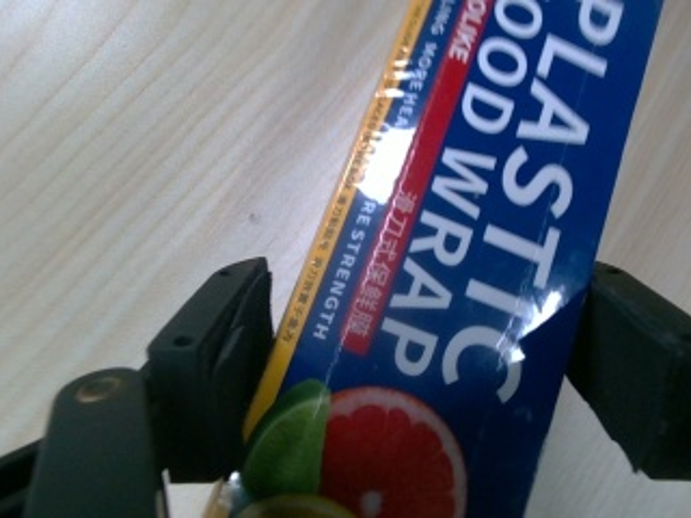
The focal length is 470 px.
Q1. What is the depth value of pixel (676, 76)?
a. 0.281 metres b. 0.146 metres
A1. b

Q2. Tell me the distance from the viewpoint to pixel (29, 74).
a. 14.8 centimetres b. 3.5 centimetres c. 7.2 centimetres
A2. a

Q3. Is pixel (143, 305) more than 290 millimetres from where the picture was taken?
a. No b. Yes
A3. a

